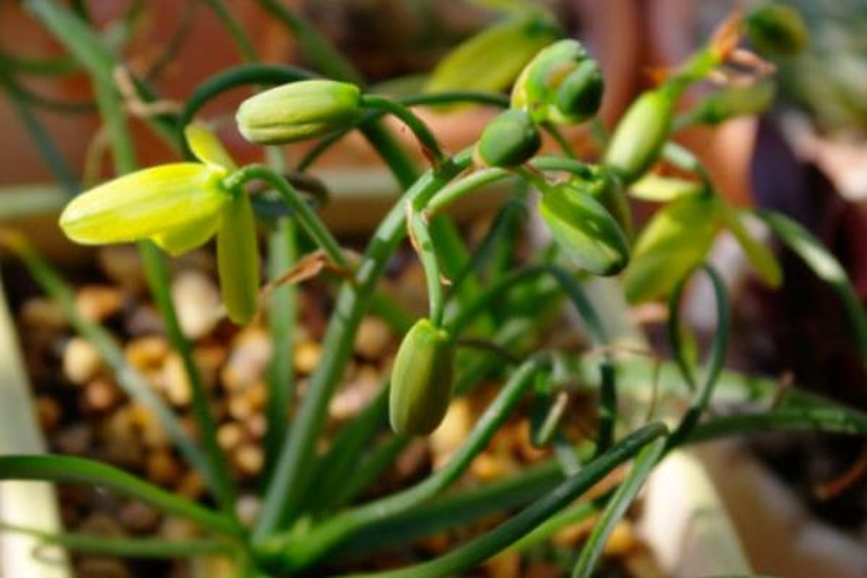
Input: does the yellow flower at column 179, row 217 sit further than 600 mm away from the lens
True or false?
Output: False
Input: Work out how far the surface at column 432, row 385 is from the camera's viewpoint. Report lengths in millimeters.
Output: 240 mm
Input: So is the cluster of buds at column 542, row 103 further from the camera than 200 mm, would you say? True or false?
Output: True
Input: Give me the depth of the surface at column 246, row 334. Report lengths in millimeters.
Output: 366 mm
